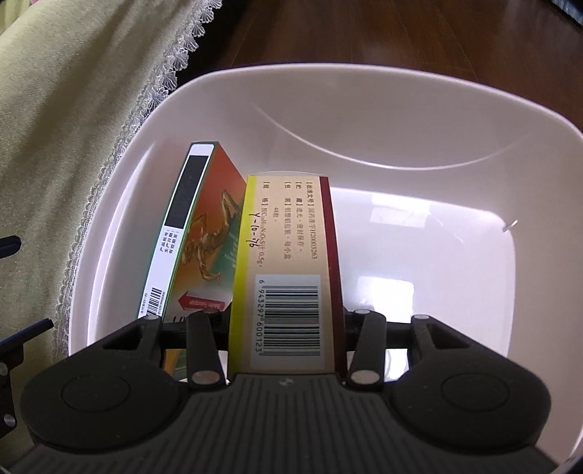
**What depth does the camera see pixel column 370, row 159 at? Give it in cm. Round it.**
The distance between the lens and pixel column 370, row 159 is 17 centimeters.

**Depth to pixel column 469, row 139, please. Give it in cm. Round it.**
The depth of pixel column 469, row 139 is 13 centimeters.

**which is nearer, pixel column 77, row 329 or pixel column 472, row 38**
Between pixel column 77, row 329 and pixel column 472, row 38, the one more in the foreground is pixel column 77, row 329.

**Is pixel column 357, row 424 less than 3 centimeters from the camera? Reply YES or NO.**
NO

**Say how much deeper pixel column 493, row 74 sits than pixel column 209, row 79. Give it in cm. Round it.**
The extra depth of pixel column 493, row 74 over pixel column 209, row 79 is 29 centimeters.

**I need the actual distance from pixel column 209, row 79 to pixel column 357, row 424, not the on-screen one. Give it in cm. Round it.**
Pixel column 357, row 424 lies at a distance from pixel column 209, row 79 of about 16 centimeters.

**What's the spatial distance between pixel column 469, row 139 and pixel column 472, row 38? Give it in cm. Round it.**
As the crow flies, pixel column 469, row 139 to pixel column 472, row 38 is 71 centimeters.

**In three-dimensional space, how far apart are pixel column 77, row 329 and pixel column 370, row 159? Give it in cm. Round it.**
In the real scene, pixel column 77, row 329 and pixel column 370, row 159 are separated by 20 centimeters, point to point.

